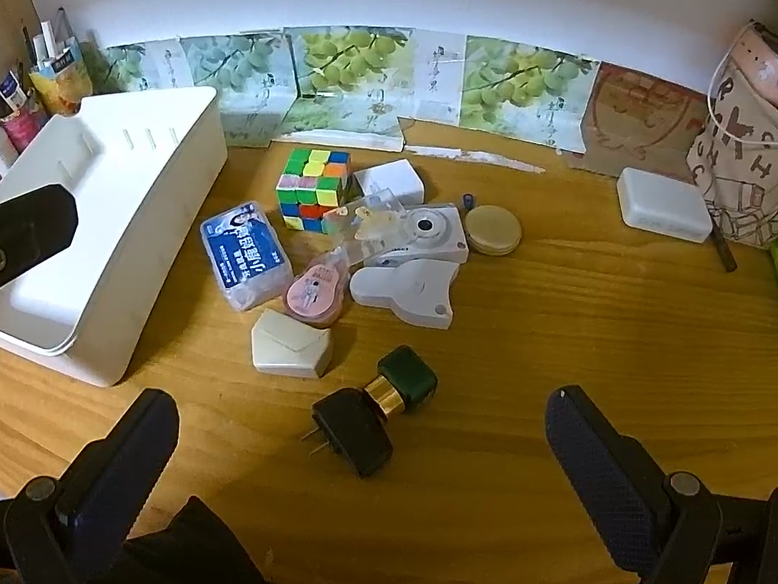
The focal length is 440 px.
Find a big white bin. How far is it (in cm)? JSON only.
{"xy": [140, 159], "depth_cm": 48.9}
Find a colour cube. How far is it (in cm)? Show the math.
Pixel: (314, 182)
Edges: (306, 230), (317, 149)
Span in pixels = √((317 - 306)² + (230 - 149)²) = 82 px
Physical span ≈ 7.4 cm
Distance = focal length · physical span / span in pixels = 440 · 7.4 / 82 = 39.7 cm
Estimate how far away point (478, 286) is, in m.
0.363
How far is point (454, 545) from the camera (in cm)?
24.4
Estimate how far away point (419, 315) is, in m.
0.331
